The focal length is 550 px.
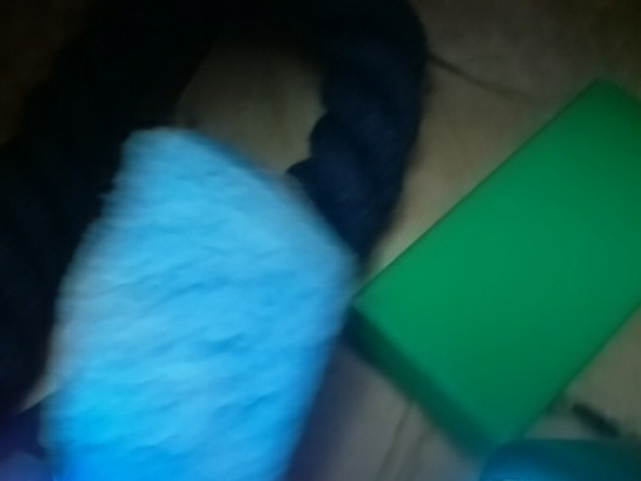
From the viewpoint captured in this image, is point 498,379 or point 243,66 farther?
point 243,66

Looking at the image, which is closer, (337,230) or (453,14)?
(337,230)

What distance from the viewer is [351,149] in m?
0.085

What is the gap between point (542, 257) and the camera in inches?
3.17

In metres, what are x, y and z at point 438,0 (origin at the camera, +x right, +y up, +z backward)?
(0.021, 0.043, -0.104)

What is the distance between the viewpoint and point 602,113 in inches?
3.56

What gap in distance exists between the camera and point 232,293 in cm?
5.7

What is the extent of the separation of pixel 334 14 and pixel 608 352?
7.1 centimetres

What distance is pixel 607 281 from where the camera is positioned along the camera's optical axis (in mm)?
79

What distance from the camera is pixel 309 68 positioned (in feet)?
0.344

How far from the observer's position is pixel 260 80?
0.341ft

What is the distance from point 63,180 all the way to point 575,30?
9.3 centimetres

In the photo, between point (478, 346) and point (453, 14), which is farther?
point (453, 14)

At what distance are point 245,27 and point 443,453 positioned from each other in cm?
8.3

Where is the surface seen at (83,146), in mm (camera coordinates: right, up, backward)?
(-39, 16, -88)

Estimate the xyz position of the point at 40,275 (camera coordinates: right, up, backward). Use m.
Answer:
(-0.046, -0.005, -0.085)

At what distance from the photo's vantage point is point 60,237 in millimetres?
86

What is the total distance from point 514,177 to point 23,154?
0.078 meters

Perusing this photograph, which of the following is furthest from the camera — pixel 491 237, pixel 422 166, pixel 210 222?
pixel 422 166

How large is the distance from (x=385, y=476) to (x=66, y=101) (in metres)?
0.082

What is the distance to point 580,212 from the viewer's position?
83 mm

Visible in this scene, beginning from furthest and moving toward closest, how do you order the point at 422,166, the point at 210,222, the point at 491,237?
1. the point at 422,166
2. the point at 491,237
3. the point at 210,222

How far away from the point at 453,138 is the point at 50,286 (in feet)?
0.251
